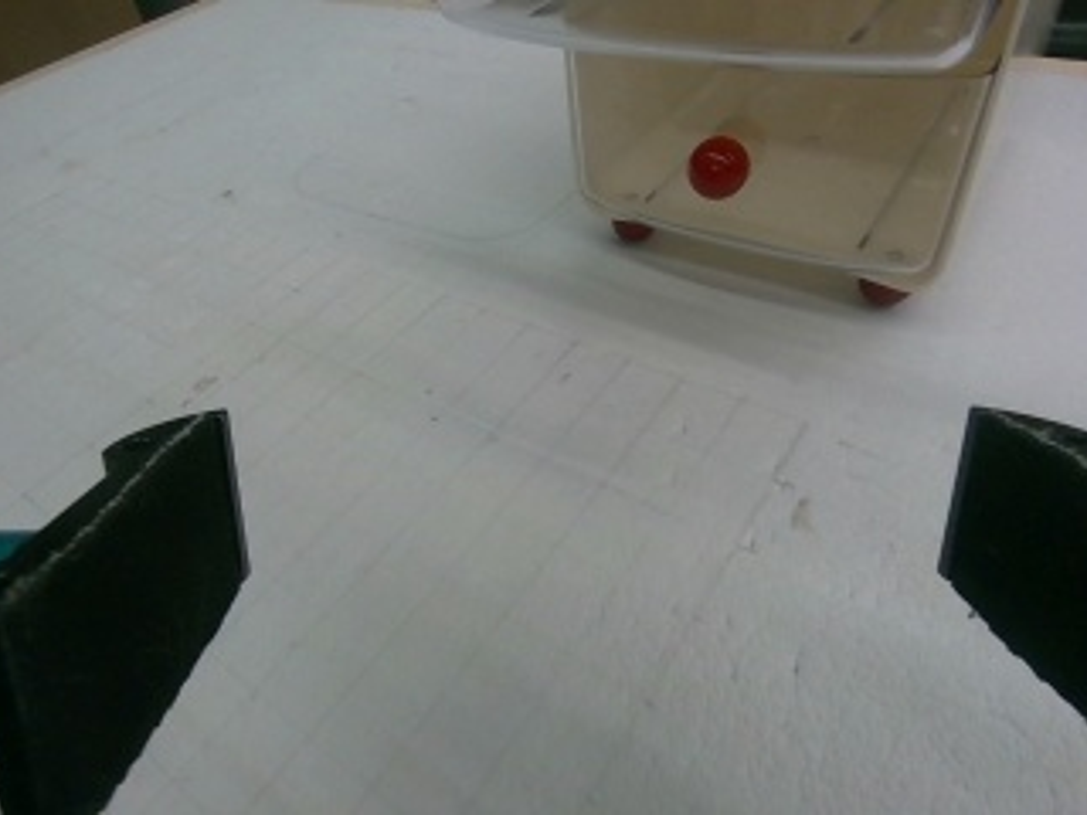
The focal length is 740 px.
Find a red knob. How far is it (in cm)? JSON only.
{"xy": [718, 164], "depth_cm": 20.5}
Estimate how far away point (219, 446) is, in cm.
8.8
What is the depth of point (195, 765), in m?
0.162
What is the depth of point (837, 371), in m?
0.220
